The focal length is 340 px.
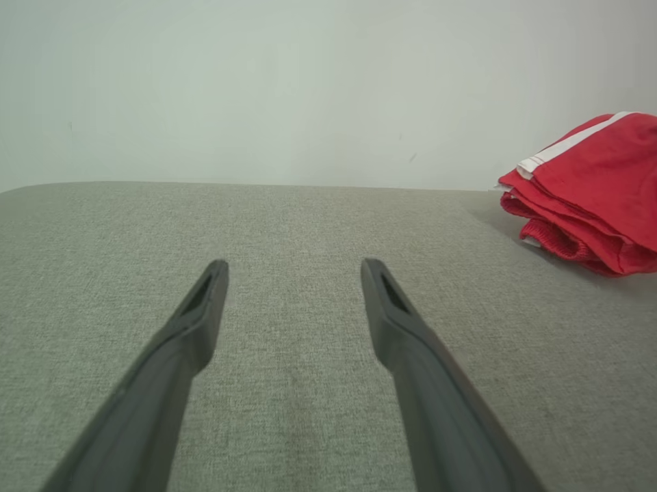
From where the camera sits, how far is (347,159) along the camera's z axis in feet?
1.813

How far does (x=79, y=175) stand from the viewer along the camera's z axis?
1.555 feet

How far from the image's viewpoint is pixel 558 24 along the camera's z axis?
20.16 inches

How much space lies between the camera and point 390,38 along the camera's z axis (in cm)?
47.3

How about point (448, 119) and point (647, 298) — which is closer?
point (647, 298)

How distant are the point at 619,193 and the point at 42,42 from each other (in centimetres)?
65.8

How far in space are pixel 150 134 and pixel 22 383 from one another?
412 millimetres

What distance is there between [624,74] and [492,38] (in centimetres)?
26.2

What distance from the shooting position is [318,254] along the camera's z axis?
0.860ft

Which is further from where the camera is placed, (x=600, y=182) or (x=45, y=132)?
(x=45, y=132)

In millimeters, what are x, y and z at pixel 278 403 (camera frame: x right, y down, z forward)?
(-24, 77, 164)

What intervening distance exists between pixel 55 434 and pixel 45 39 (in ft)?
1.639

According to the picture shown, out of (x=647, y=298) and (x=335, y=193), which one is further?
(x=335, y=193)

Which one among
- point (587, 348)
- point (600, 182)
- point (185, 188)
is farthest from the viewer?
point (185, 188)

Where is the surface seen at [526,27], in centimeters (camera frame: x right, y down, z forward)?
(29.2, -32.3, 50.5)

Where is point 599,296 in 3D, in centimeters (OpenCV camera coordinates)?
(20.4, 3.8, 27.1)

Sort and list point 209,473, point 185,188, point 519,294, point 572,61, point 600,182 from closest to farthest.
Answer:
point 209,473 → point 519,294 → point 600,182 → point 185,188 → point 572,61

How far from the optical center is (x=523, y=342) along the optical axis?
22.1cm

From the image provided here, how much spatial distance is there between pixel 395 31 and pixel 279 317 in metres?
0.453

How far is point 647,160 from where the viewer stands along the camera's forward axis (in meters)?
0.289

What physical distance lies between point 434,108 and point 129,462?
584 mm

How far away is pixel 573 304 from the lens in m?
0.258

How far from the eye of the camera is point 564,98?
0.577 metres
